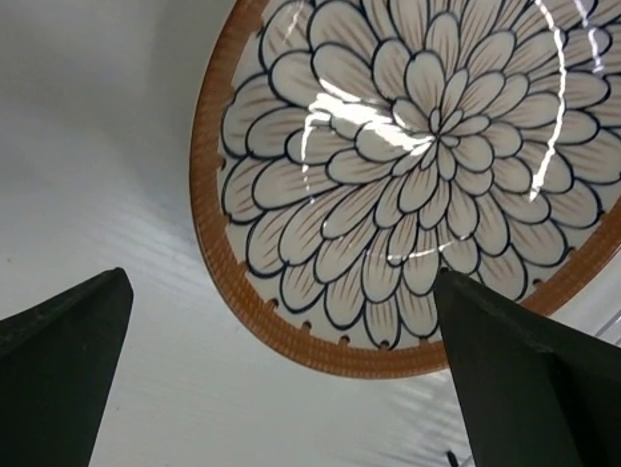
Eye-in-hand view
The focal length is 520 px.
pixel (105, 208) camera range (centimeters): 19
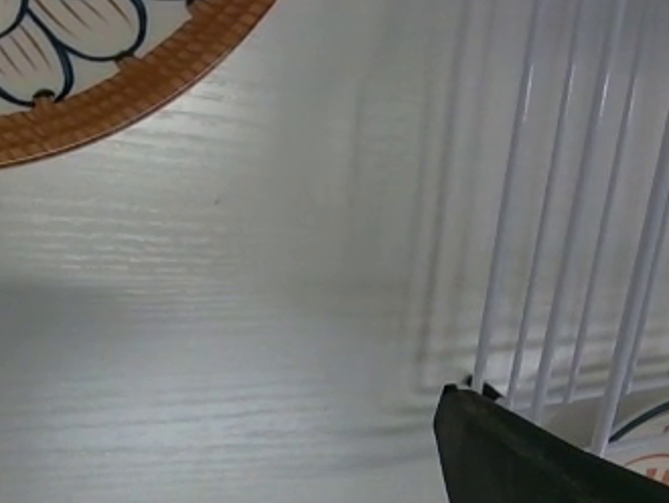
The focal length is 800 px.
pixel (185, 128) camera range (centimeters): 21
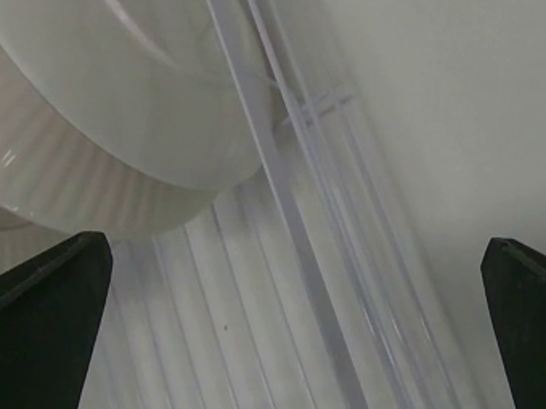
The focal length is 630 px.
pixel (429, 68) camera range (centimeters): 32
